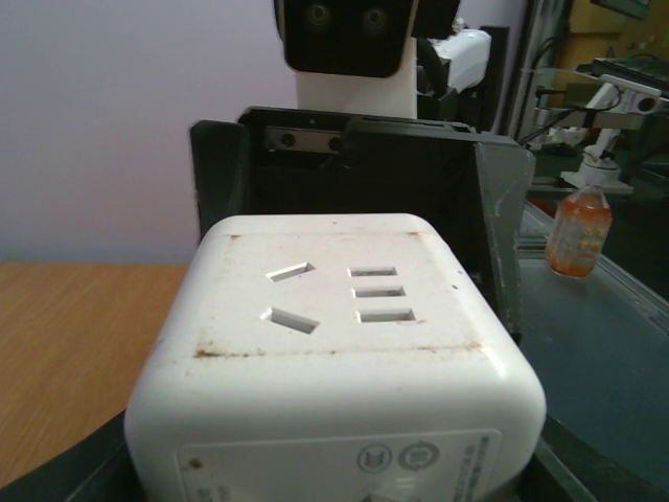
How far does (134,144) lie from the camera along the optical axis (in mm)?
723

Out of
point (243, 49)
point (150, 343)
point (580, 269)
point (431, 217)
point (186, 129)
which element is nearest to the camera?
point (431, 217)

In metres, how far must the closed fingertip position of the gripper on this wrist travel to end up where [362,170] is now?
0.09

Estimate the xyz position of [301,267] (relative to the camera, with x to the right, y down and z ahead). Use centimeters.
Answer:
(-0.5, 0.3, 7.3)

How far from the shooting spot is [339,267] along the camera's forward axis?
7.2 cm

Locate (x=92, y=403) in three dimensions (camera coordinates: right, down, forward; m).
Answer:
(-0.292, 0.190, 0.496)

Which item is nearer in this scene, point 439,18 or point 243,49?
point 439,18

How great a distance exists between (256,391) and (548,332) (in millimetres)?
717

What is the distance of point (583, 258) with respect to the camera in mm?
764

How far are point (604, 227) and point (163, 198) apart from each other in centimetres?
81.3

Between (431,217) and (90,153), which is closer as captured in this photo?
(431,217)

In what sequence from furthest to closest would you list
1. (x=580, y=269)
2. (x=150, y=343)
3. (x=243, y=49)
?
(x=580, y=269) > (x=243, y=49) > (x=150, y=343)

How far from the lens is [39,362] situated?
0.55 meters

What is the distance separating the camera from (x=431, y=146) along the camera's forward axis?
0.15 m

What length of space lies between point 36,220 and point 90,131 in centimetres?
21.6

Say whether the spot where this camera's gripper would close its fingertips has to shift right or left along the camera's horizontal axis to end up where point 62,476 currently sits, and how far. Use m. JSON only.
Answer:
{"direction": "left", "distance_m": 0.037}

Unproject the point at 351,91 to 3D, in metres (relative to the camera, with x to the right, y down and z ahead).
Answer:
(0.008, -0.063, 0.165)

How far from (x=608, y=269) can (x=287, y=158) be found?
889mm

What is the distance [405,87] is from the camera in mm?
163

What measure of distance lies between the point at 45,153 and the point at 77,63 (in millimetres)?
173

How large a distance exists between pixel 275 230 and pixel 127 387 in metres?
0.53

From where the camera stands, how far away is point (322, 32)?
14.0cm

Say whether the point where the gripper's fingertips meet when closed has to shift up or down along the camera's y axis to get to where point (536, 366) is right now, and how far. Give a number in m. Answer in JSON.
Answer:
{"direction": "down", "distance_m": 0.137}

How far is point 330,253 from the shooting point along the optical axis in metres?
0.08

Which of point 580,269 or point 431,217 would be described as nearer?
point 431,217

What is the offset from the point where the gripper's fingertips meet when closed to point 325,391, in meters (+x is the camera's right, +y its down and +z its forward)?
(-0.001, -0.016, -0.045)

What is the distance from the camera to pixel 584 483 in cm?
5.5
